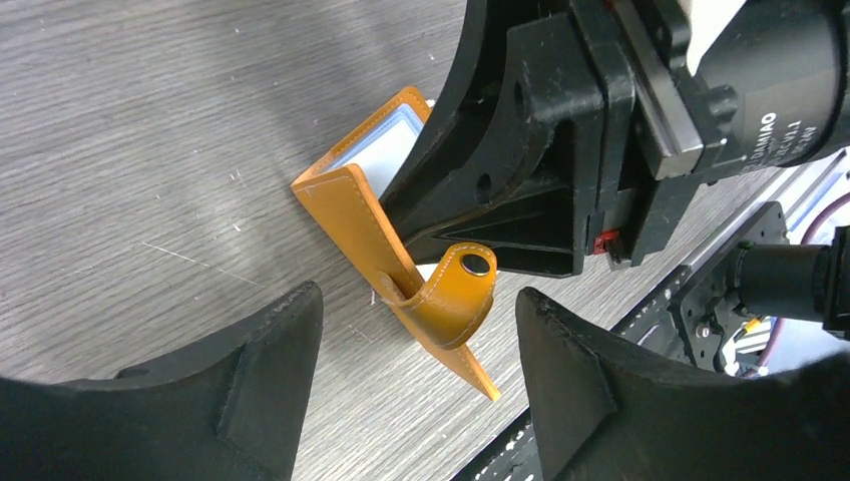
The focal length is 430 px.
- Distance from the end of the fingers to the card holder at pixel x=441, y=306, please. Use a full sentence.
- The card holder at pixel x=441, y=306 lies roughly 2.2 cm from the fingertips.
